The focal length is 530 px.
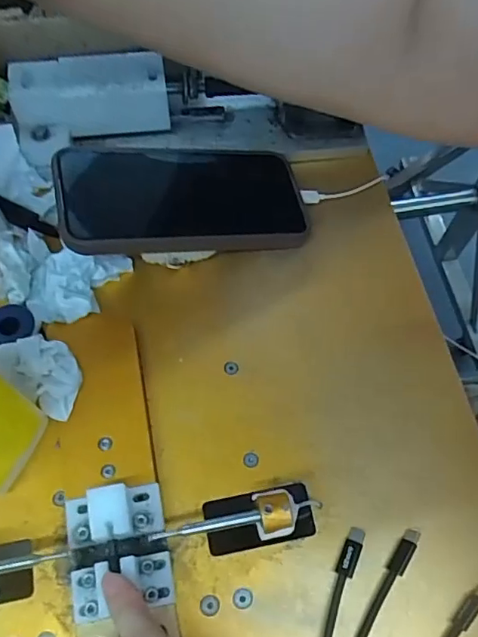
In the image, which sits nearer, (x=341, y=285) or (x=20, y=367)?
(x=20, y=367)

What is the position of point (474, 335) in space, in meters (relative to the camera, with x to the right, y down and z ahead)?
(0.482, 0.039, 1.085)

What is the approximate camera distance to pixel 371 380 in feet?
1.08

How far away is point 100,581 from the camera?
249 millimetres

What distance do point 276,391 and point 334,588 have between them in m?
0.12

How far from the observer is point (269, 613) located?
10.52 inches

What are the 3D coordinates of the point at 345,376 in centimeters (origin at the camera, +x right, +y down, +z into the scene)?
(6.7, 3.8, 33.2)

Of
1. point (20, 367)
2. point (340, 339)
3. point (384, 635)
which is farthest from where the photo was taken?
point (340, 339)

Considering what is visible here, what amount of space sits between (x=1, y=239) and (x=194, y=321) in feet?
0.41

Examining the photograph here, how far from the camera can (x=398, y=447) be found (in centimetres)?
30.8

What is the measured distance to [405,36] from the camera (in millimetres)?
266

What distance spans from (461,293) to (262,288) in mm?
934

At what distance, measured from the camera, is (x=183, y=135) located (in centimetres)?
41.2

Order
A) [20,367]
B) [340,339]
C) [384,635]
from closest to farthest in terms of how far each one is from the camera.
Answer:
[384,635] < [20,367] < [340,339]

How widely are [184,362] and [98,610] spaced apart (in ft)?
0.48

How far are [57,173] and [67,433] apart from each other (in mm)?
161

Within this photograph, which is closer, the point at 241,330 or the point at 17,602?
the point at 17,602

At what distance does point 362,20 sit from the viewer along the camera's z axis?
26.4cm

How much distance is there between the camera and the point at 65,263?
0.35 meters

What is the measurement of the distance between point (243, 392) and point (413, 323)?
0.12m

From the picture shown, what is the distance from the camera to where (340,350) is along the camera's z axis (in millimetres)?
339

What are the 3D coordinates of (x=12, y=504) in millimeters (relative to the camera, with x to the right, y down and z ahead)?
(-128, 106, 294)
